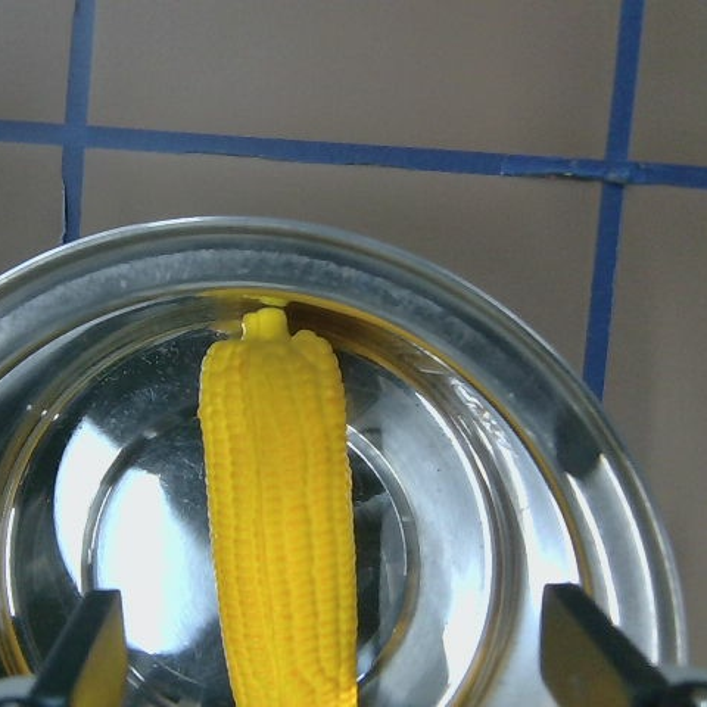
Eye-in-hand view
right shift needed to reach the pot at (16, 472)? -> nope
Guess how far the pot at (16, 472) is from the lens. -> 250 mm
For alignment with the pot at (16, 472), how much vertical motion in the tool frame does the gripper need? -> 7 mm up
